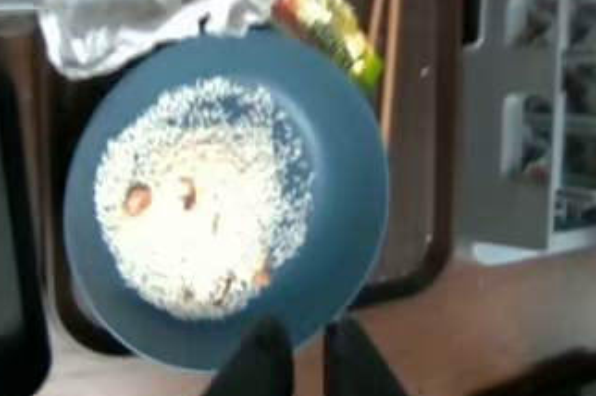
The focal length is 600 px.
**Question:** Suppose a toy car drives from the rice at (200, 202) straight to the photo's left side. Does it have to cross the middle of the photo?
**Answer:** no

**Question:** After mirroring the image horizontally, which of the two has the larger x coordinate, the rice at (200, 202) or the wrapper at (328, 12)?
**Answer:** the rice

